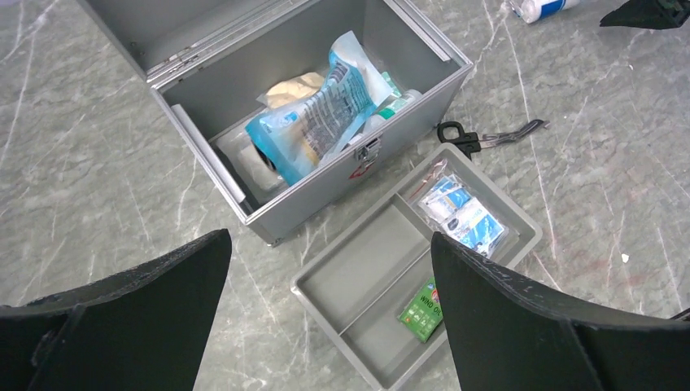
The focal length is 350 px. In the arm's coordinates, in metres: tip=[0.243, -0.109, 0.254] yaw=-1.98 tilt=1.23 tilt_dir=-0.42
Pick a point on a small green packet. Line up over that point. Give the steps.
Small green packet: at (422, 315)
Spot straight below the gripper: (332, 289)
Gap right in the picture ≈ 0.091 m
Gap up in the picture ≈ -0.027 m
Picture right, in the arm's axes = (cos(yaw), sin(yaw)) = (cos(-1.98), sin(-1.98)) = (-0.398, -0.917)
Picture up, in the arm's axes = (-sin(yaw), cos(yaw)) = (0.917, -0.398)
Move = gap right × picture right + gap up × picture up = 0.091 × (-0.398, -0.917) + (-0.027) × (0.917, -0.398) = (-0.061, -0.073) m
Target = tip + move = (0.243, -0.109) + (-0.061, -0.073) = (0.182, -0.182) m
Distance to move = √((-0.061)² + (-0.073)²) = 0.095 m
Lined up already (within 0.02 m)? 0.095 ≥ 0.02, so no
